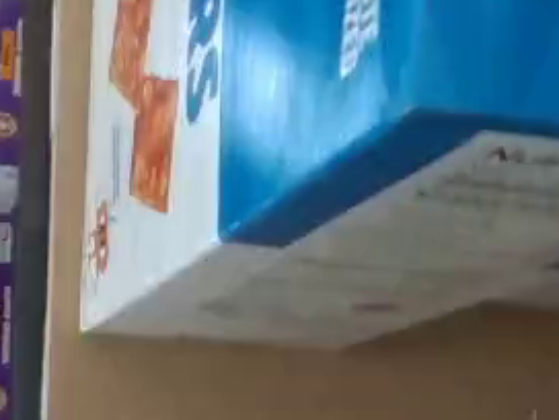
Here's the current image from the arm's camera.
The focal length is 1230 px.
Depth of the surface at [442, 388] from the viewer? Round it. Reply in plain English. -> I'd say 37 cm.
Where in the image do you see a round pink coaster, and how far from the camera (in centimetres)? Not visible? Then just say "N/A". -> N/A
Compute the depth of the surface at [23, 173] in camera coordinates. Round it. Reply in plain English. -> That's 39 cm.
